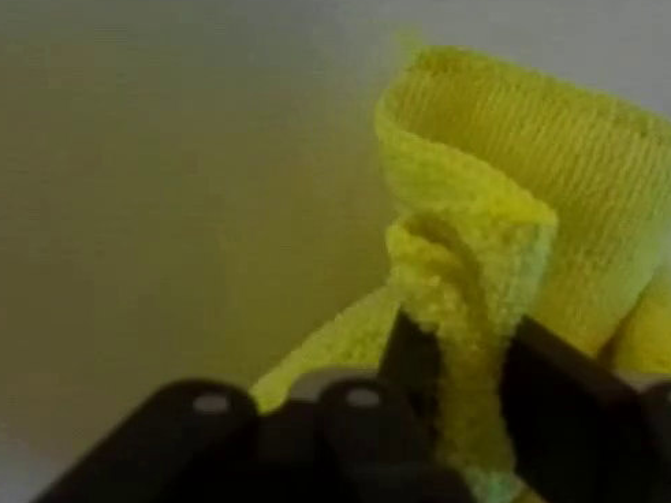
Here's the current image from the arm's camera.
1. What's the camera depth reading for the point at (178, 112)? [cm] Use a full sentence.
The range from the camera to the point at (178, 112) is 23.4 cm.
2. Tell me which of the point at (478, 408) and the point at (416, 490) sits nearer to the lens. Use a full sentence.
Depth-wise, of the point at (478, 408) and the point at (416, 490), the nearer is the point at (416, 490).
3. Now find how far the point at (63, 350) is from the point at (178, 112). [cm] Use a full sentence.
The direct distance between the point at (178, 112) and the point at (63, 350) works out to 7.5 cm.
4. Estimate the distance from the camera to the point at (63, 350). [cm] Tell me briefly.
The point at (63, 350) sits 26.3 cm from the camera.
